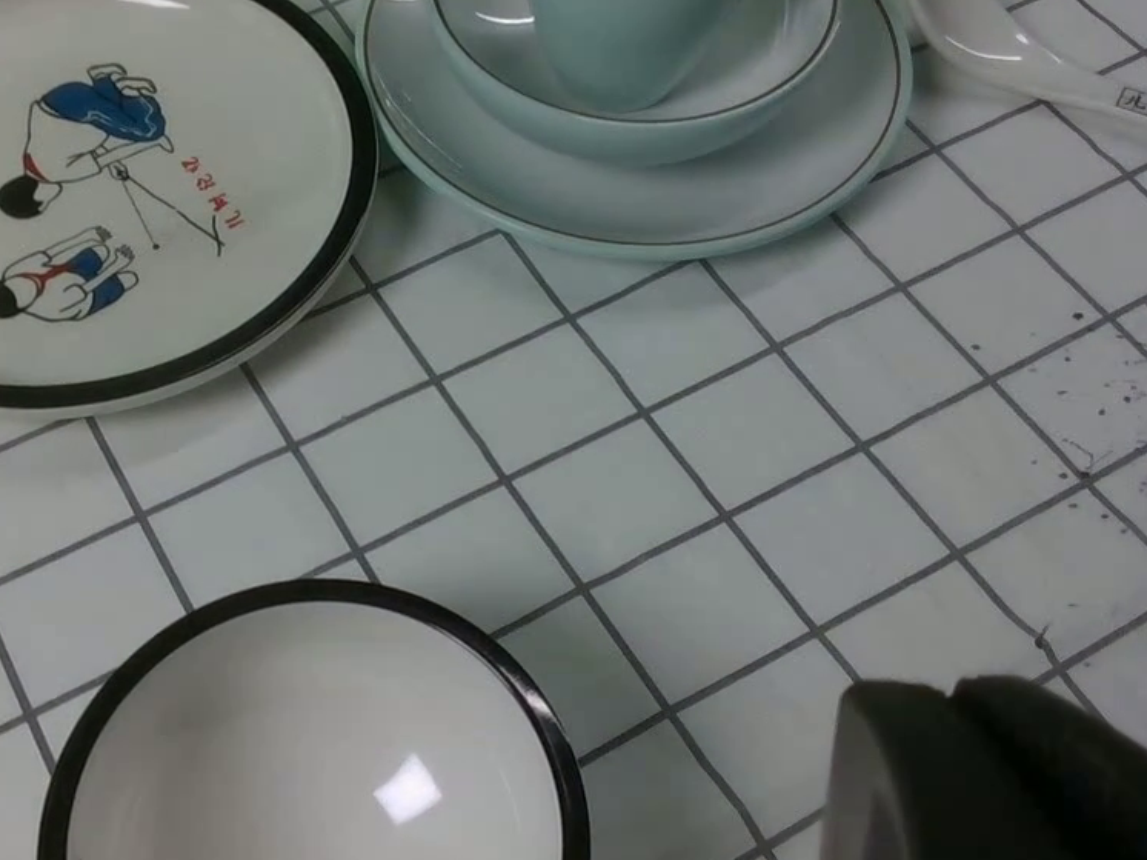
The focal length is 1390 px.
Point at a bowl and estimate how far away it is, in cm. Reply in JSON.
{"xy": [314, 802], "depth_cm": 33.4}
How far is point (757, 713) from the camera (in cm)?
36.1
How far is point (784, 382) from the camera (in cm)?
41.7
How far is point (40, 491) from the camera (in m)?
0.39
